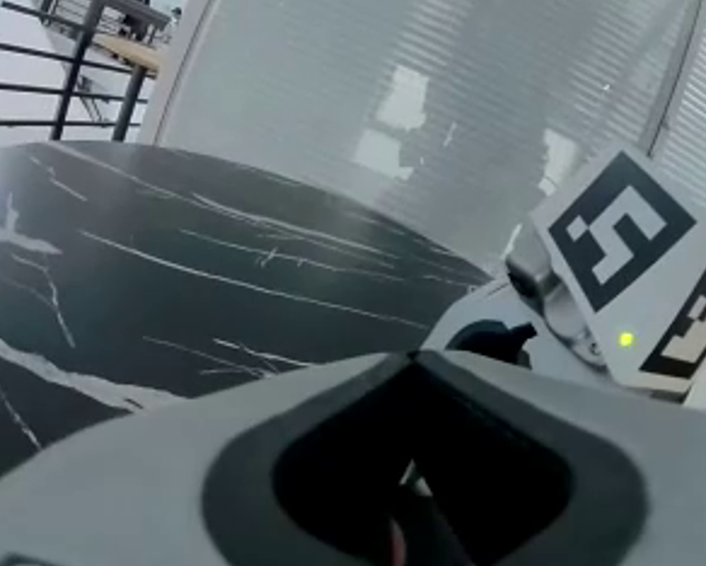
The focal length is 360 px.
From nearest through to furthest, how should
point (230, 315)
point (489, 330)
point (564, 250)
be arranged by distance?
point (564, 250) < point (489, 330) < point (230, 315)

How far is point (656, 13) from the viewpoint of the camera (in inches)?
19.74

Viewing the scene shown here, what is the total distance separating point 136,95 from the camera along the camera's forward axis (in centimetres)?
148.2

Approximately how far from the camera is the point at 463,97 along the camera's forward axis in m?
0.663

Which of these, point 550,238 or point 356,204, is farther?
point 356,204

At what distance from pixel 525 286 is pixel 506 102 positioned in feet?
2.144

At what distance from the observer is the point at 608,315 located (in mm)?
119

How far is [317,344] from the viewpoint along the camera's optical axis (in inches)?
12.03

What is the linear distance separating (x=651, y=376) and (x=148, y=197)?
0.456 metres

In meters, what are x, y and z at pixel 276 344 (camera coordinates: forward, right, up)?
(0.286, -0.057, -0.047)

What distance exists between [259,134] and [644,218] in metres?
0.789

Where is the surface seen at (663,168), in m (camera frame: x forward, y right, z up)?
(0.639, 0.726, 0.232)

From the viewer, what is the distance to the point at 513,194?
0.724 metres

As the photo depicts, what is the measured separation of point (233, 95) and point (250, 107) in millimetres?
51

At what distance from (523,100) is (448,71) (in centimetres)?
17.6

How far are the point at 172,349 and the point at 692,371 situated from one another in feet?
0.916

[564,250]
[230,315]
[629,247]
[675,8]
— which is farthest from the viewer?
[675,8]

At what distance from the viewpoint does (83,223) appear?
0.293 metres

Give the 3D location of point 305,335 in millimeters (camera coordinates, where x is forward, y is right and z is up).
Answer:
(311, -39, -43)

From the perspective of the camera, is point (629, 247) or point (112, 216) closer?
point (629, 247)

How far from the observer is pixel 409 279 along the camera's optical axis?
1.586 ft

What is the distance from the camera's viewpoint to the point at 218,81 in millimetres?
731
